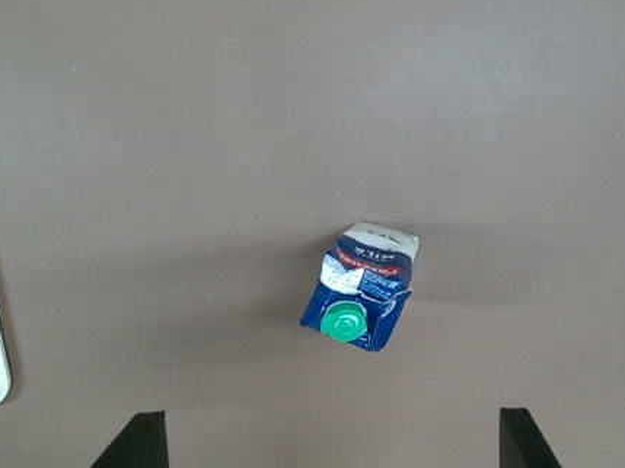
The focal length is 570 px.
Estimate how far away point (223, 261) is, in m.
0.64
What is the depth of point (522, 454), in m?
0.13
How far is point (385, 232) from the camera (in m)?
0.58
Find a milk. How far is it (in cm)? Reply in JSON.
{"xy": [364, 293], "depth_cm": 43.2}
